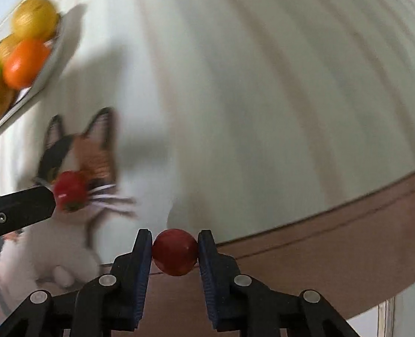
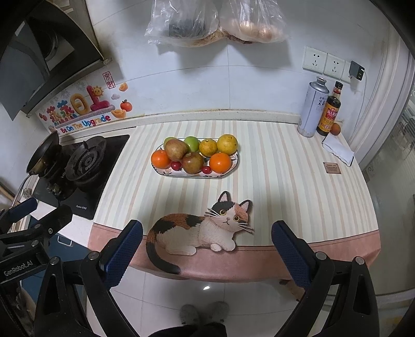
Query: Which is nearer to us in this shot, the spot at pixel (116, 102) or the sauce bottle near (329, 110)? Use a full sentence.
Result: Of the sauce bottle near (329, 110) and the spot at pixel (116, 102), the one nearer the lens is the sauce bottle near (329, 110).
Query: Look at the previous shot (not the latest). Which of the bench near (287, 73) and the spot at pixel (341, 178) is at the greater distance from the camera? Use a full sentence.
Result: Between the spot at pixel (341, 178) and the bench near (287, 73), the one that lies farther from the camera is the bench near (287, 73).
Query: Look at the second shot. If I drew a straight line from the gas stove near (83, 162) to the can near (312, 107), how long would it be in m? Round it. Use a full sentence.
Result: From the gas stove near (83, 162) to the can near (312, 107) it is 0.95 metres.
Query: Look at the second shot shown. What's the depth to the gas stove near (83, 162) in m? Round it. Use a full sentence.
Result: The distance between the lens and the gas stove near (83, 162) is 0.57 metres.
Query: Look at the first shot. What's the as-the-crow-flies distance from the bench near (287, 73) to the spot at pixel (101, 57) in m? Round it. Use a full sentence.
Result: The distance separating the bench near (287, 73) and the spot at pixel (101, 57) is roughly 0.17 metres.
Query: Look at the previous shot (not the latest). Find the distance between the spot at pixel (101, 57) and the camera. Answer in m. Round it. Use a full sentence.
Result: The depth of the spot at pixel (101, 57) is 0.19 metres.
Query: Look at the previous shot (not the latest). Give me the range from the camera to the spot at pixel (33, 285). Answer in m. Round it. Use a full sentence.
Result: Relative to the camera, the spot at pixel (33, 285) sits at a depth of 0.16 metres.
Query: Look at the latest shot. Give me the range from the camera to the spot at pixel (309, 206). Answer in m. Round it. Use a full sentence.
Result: Relative to the camera, the spot at pixel (309, 206) sits at a depth of 0.38 metres.
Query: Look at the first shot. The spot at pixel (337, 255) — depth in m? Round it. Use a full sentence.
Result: The camera sees the spot at pixel (337, 255) at a depth of 0.12 metres.
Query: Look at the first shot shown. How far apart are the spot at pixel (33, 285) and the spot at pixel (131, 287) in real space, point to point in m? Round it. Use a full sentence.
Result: Measured point to point, the spot at pixel (33, 285) and the spot at pixel (131, 287) are 0.20 metres apart.
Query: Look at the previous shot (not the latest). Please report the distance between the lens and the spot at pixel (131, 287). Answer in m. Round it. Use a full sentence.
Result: The spot at pixel (131, 287) lies at roughly 0.07 metres from the camera.
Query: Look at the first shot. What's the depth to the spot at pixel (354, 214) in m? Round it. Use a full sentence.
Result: The z-distance from the camera to the spot at pixel (354, 214) is 0.12 metres.
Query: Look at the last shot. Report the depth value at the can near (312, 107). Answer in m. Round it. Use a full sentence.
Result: From the look of it, the can near (312, 107) is 0.43 metres from the camera.
